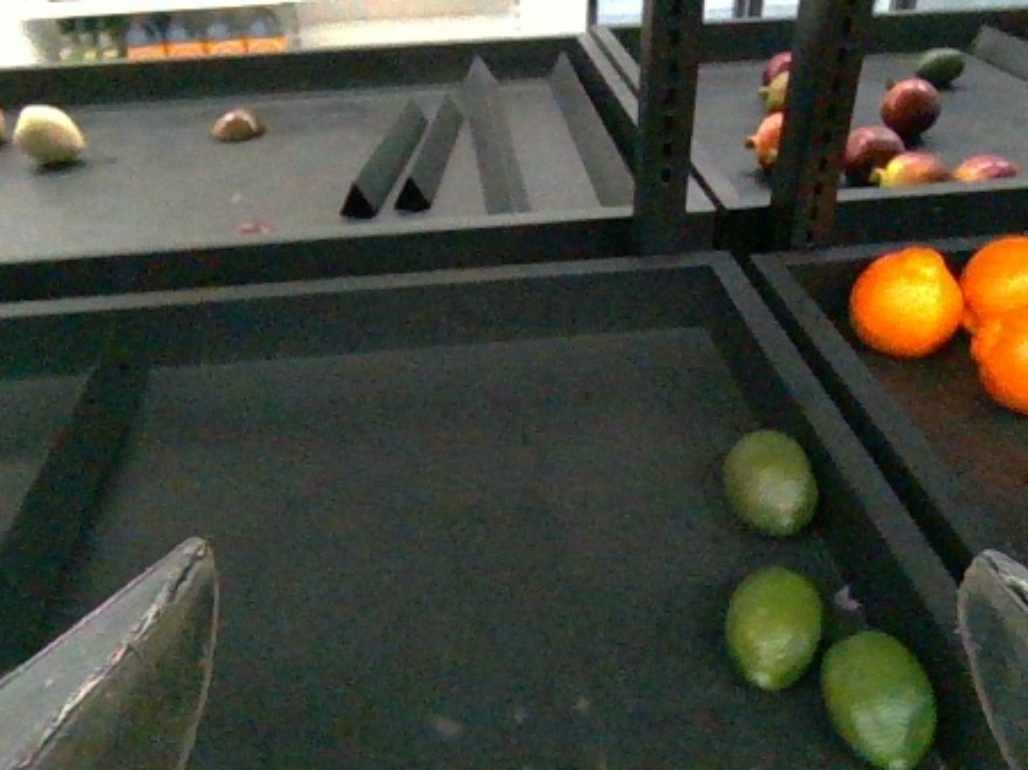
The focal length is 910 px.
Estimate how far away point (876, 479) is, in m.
0.600
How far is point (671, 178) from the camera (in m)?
0.860
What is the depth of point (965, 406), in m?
0.780
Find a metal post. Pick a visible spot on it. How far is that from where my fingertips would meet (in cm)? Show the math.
Where the fingertips would meet: pixel (585, 579), depth ≈ 10.0 cm
Metal post: pixel (823, 101), depth ≈ 81.8 cm
Forward = object depth − fingertip depth = 81.8 − 10.0 = 71.8 cm
Right of the fingertips ≈ 27.3 cm
Down from the fingertips ≈ -27.1 cm
Total distance = √(forward² + right² + down²) = √(71.8² + 27.3² + (-27.1)²) = 81.5 cm
